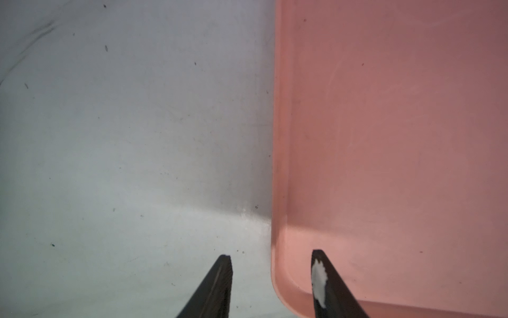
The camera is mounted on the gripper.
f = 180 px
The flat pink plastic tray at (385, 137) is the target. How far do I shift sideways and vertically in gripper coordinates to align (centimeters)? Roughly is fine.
Aligning the claw with the flat pink plastic tray at (385, 137) in the tool frame takes 7 cm to the right and 5 cm up.
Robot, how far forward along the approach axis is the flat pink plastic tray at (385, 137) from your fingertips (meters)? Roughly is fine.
0.03 m from the fingertips.
